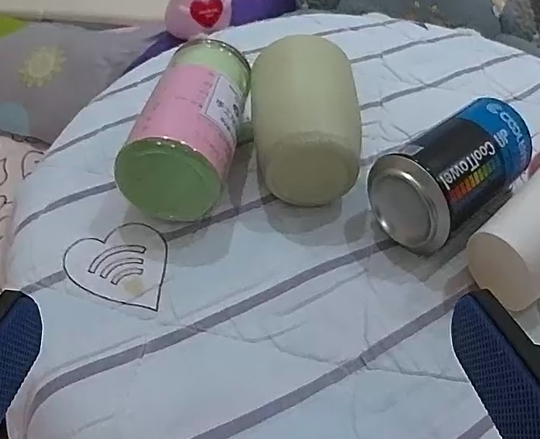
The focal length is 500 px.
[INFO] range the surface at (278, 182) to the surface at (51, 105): 0.88 meters
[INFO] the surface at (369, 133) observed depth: 0.38 meters
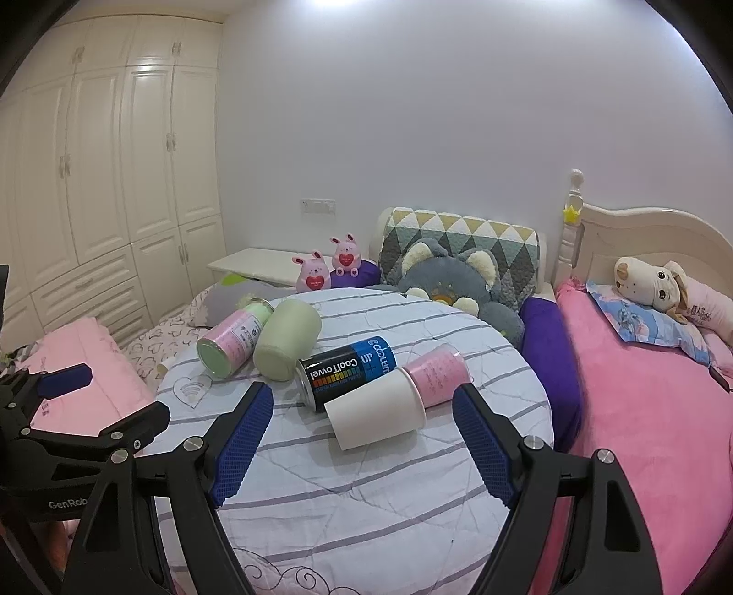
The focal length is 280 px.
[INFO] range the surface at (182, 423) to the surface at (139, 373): 0.99 meters
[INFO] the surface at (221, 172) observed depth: 1.74 meters
